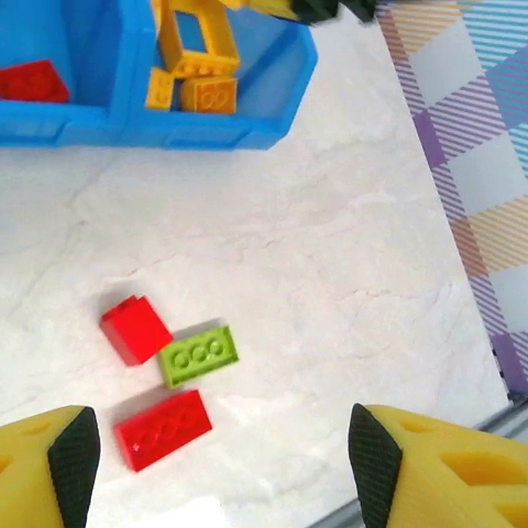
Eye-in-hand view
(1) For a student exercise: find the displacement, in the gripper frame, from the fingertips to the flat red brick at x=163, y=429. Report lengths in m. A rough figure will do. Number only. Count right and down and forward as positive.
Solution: (-0.04, 0.16, 0.15)
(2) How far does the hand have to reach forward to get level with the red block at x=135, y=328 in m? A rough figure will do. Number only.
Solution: 0.18
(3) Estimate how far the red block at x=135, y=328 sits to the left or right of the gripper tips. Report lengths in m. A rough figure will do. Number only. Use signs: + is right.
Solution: -0.06
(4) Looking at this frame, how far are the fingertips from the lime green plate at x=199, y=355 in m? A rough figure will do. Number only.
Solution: 0.25
